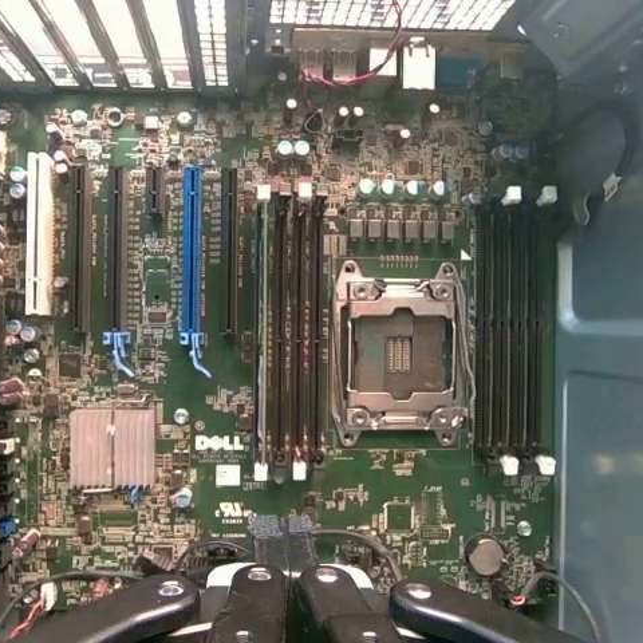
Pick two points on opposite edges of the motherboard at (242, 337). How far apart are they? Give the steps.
Physical span ≈ 26.3 cm
Opposite edges: (5, 339), (481, 336)
Apparent span = √((481 − 5)² + (339 − 336)²) = 476 px
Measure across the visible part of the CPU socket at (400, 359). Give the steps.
Physical span ≈ 8.4 cm
Opposite edges: (400, 279), (400, 430)
Apparent span = 430 − 279 = 151 px
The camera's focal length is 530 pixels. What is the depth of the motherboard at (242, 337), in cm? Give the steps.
Distance from the camera = focal length × physical span / apparent span = 530 × 26.3 / 476 = 29.3 cm
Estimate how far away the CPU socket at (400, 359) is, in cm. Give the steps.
Distance from the camera = focal length × physical span / apparent span = 530 × 8.4 / 151 = 29.5 cm
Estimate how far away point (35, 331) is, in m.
0.285
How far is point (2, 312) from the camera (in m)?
0.284
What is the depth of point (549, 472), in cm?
28.2
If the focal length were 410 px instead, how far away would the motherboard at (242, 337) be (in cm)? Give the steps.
Distance from the camera = focal length × physical span / apparent span = 410 × 26.3 / 476 = 22.7 cm
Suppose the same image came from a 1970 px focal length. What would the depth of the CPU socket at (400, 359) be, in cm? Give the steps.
Distance from the camera = focal length × physical span / apparent span = 1970 × 8.4 / 151 = 109.6 cm
